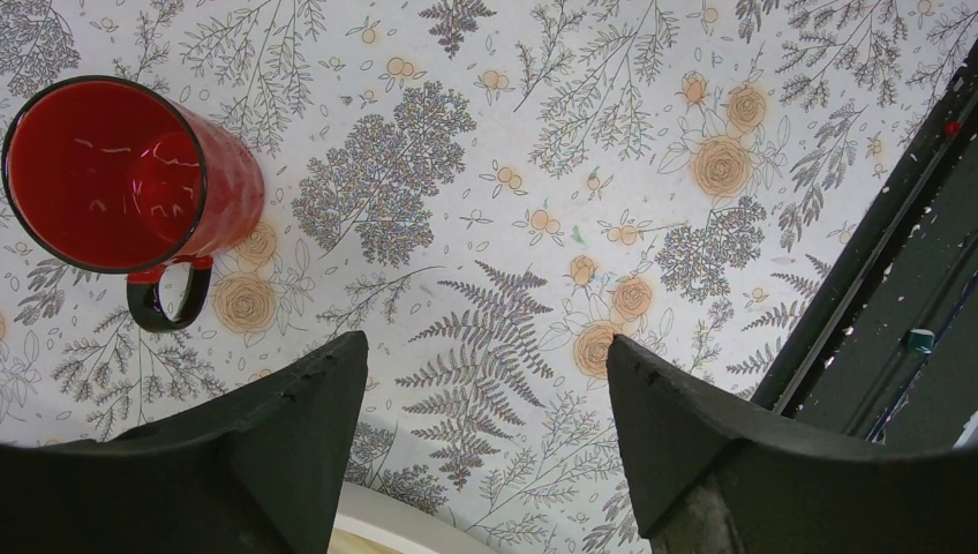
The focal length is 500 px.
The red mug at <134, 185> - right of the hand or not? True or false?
false

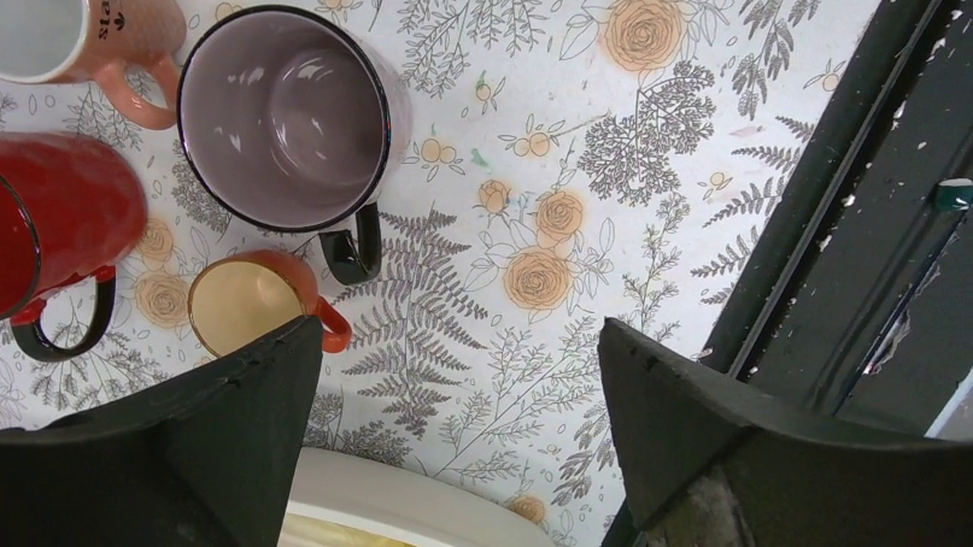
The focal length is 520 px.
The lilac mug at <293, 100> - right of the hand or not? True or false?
false

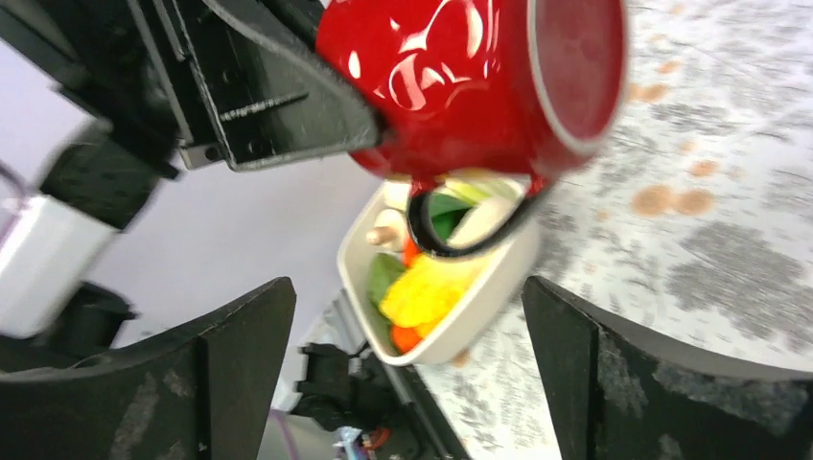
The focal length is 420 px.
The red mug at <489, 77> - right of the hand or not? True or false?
true

